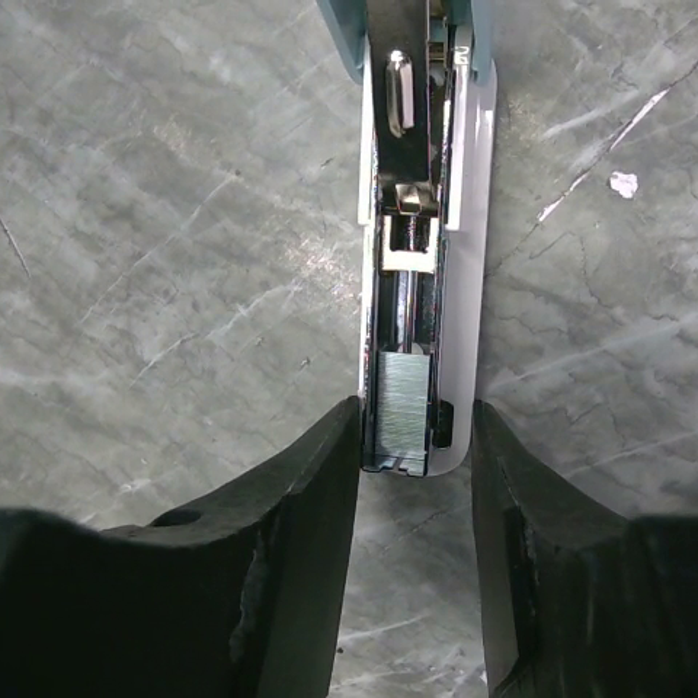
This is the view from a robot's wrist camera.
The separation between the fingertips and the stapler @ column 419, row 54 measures 9 cm.
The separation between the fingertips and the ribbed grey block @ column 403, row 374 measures 2 cm.
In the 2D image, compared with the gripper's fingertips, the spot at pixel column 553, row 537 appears lower.
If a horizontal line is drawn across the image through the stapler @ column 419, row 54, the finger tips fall below it.
